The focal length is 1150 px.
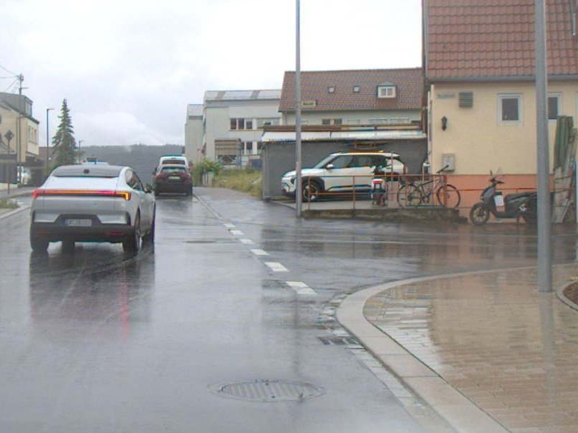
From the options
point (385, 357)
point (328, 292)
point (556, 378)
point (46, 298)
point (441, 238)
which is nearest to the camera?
point (556, 378)

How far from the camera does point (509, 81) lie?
32.6 m

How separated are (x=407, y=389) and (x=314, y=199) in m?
31.0

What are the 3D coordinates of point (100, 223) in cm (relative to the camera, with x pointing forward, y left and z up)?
(2004, 330, -12)

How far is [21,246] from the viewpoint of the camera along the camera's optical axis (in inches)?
792

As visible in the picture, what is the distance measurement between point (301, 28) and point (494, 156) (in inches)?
253

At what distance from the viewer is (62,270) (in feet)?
66.5

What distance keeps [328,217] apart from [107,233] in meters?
12.8

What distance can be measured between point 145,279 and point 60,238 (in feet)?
5.47

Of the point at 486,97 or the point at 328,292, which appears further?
the point at 486,97

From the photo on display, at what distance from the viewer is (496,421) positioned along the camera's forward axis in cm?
717

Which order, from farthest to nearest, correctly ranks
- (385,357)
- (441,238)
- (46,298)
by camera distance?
(441,238) → (46,298) → (385,357)

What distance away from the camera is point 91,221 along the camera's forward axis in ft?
65.8

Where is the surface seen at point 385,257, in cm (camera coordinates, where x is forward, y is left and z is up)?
(3429, -280, -113)

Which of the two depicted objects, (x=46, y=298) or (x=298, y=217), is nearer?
(x=46, y=298)

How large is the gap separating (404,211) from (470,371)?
23310 mm

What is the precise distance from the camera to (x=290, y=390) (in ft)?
27.2

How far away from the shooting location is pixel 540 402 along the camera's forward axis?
24.7ft

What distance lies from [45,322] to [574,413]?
46.6 feet

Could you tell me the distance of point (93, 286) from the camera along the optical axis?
2014cm

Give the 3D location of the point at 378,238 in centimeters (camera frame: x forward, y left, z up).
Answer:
(3457, -262, -61)

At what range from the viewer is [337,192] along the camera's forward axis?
128 feet

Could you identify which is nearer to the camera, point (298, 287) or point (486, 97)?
point (298, 287)
